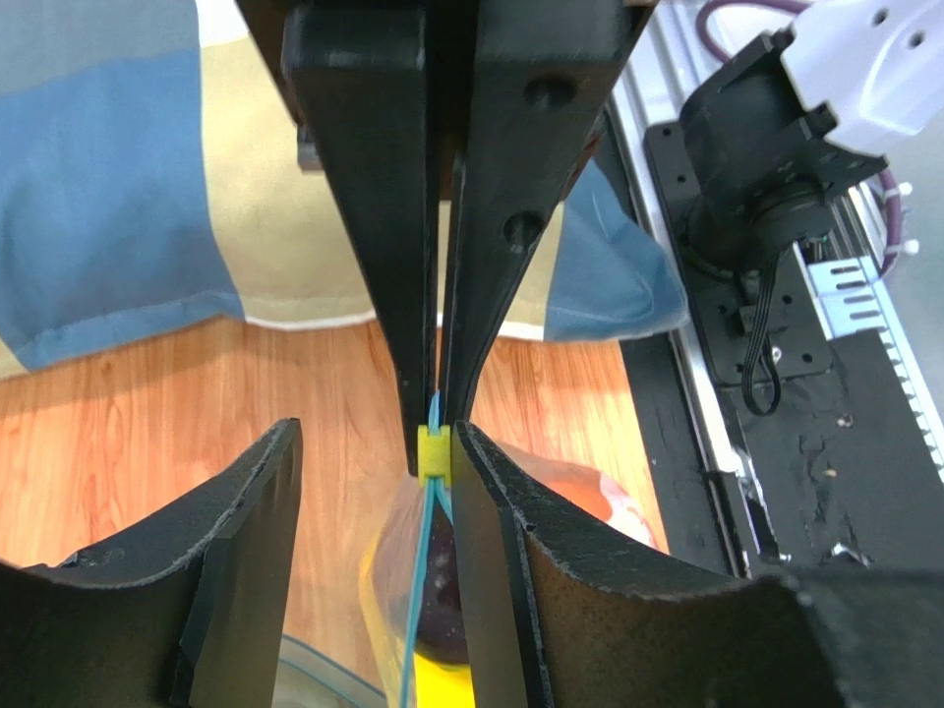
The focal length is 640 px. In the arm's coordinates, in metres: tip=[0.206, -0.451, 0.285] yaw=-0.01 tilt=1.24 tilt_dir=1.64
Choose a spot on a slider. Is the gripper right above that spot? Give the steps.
Slider: pixel (433, 450)
Where the gripper would land: (464, 540)
Offset right in the picture: about 0.010 m, ignoring height (the point only appears left of the landing spot because of the viewpoint)
Offset up in the picture: about 0.003 m
Picture right, in the arm's axes = (cos(yaw), sin(yaw)) = (cos(-0.01), sin(-0.01)) = (1.000, -0.010)
Picture up, in the arm's axes = (-sin(yaw), cos(yaw)) = (0.010, 1.000)
Move = offset right * picture right + offset up * picture up = 0.010 * (1.000, -0.010) + 0.003 * (0.010, 1.000) = (0.010, 0.003) m
New position = tip + move = (0.206, -0.451) + (0.010, 0.003) = (0.216, -0.448) m
Length of the move = sqrt(0.010^2 + 0.003^2) = 0.010 m
Lined up (within 0.02 m)? 0.010 < 0.02, so yes
